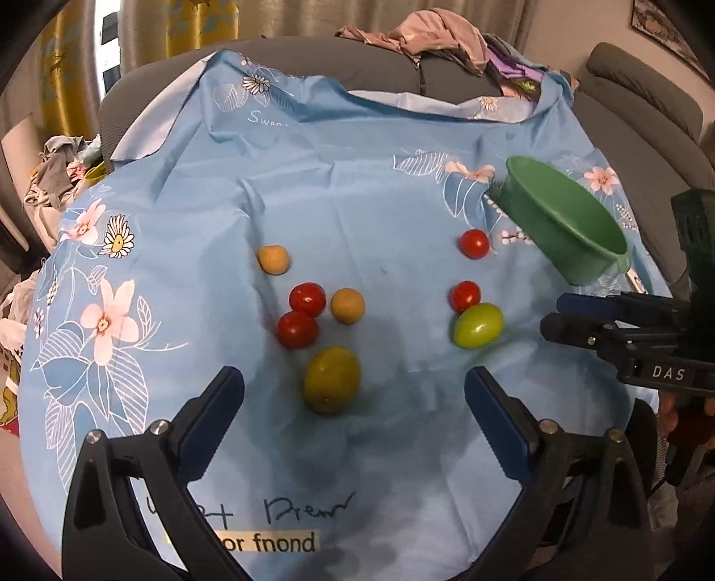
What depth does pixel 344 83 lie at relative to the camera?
46.3 cm

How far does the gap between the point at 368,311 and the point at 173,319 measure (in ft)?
0.53

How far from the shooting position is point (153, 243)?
0.743 ft

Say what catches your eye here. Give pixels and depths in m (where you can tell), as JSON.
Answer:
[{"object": "blue flowered cloth", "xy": [357, 188], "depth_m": 0.316}, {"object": "yellow-green fruit", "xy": [332, 379], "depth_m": 0.149}, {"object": "grey sofa", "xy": [634, 111]}]

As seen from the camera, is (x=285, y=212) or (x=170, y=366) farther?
(x=285, y=212)

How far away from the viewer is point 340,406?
0.15m

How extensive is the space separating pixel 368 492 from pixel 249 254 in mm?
185

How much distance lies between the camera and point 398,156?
1.092ft

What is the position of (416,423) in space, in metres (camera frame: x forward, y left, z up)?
(0.138, -0.032, -0.073)

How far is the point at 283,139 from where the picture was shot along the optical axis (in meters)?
0.34

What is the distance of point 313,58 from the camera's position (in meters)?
0.42

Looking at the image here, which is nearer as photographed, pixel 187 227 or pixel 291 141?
pixel 187 227

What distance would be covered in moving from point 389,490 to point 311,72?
25.40 inches

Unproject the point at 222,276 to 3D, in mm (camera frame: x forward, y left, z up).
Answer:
(202, 110, 13)

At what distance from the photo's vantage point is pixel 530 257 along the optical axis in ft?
0.80

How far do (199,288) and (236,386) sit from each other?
0.15 meters

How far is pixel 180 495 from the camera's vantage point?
1.53 inches
